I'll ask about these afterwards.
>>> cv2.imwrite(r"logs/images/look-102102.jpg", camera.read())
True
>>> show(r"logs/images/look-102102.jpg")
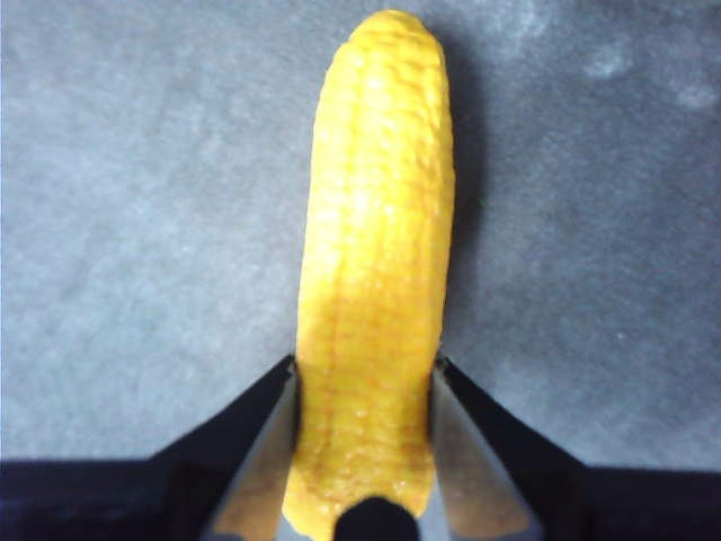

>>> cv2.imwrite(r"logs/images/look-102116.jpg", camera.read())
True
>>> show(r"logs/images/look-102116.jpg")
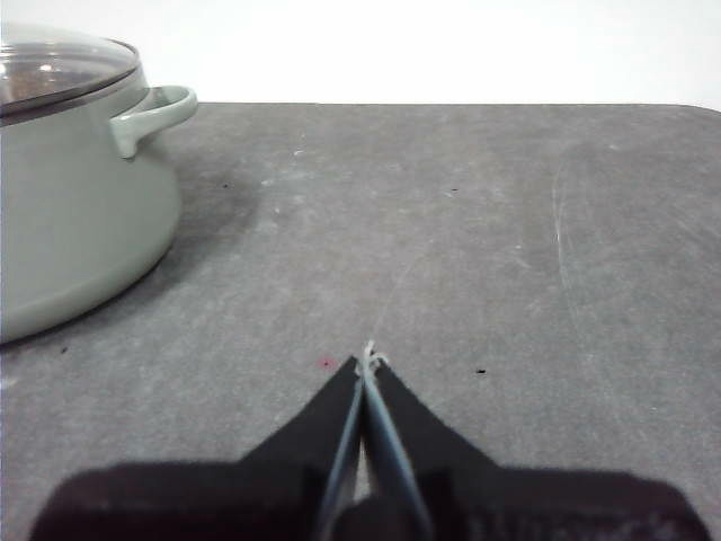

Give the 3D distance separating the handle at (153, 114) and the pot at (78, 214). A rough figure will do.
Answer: 7 centimeters.
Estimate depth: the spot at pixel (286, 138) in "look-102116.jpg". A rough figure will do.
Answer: 61 centimeters.
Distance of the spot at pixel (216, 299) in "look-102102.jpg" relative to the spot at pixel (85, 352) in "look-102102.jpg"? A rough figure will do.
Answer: 5 centimeters.
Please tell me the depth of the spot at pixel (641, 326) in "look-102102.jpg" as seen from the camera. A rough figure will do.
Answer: 14 centimeters.
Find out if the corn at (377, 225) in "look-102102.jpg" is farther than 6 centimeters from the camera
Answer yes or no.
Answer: Yes.
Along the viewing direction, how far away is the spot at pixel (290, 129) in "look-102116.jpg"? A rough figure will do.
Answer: 64 centimeters.
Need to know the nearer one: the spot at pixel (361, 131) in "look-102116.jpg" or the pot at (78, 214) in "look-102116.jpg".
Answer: The pot at (78, 214) in "look-102116.jpg".
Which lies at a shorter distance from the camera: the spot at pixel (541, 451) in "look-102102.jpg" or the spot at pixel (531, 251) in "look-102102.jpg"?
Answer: The spot at pixel (541, 451) in "look-102102.jpg".
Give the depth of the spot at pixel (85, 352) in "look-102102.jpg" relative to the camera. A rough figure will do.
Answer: 17 centimeters.
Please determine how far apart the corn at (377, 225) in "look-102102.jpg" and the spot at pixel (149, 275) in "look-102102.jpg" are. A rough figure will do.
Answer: 9 centimeters.
